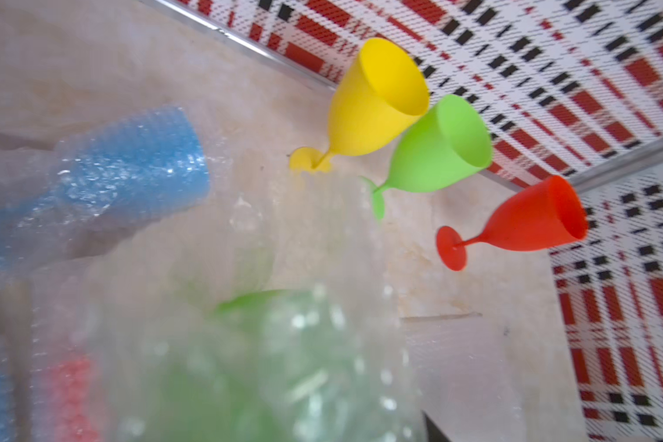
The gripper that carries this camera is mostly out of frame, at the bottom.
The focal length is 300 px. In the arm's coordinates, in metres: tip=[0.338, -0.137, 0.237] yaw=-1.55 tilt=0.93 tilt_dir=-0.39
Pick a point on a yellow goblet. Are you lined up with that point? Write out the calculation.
Yellow goblet: at (375, 103)
Going straight down, the gripper lands at: (180, 390)
Offset right in the picture ≈ 0.115 m
Offset up in the picture ≈ 0.226 m
Picture right, in the arm's axes = (cos(yaw), sin(yaw)) = (cos(-1.55), sin(-1.55)) = (0.021, -1.000)
Picture up, in the arm's axes = (-sin(yaw), cos(yaw)) = (1.000, 0.021)
Move = offset right * picture right + offset up * picture up = 0.115 * (0.021, -1.000) + 0.226 * (1.000, 0.021) = (0.228, -0.110) m
New position = tip + move = (0.338, -0.137) + (0.228, -0.110) = (0.566, -0.247) m
Length of the move = sqrt(0.228^2 + (-0.110)^2) = 0.253 m
Lined up (within 0.02 m)? 0.253 >= 0.02, so no
